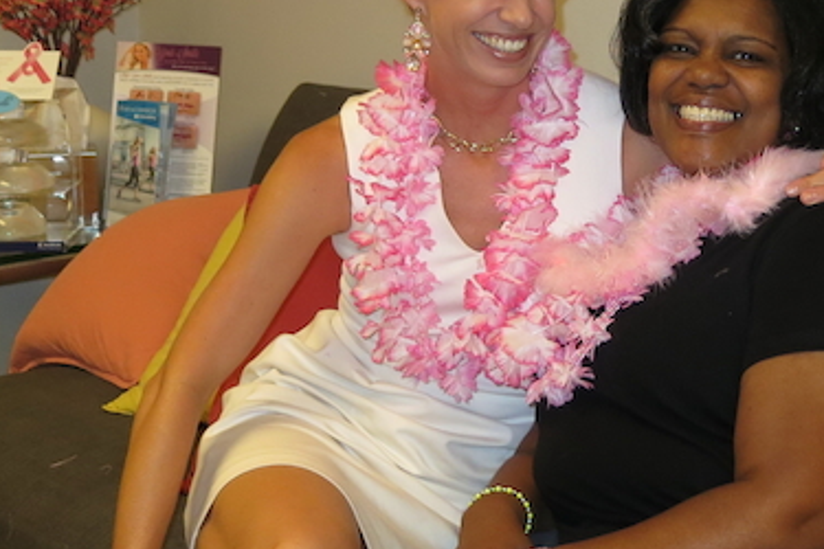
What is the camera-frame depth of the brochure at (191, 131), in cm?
305.9
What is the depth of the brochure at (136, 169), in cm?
307.6
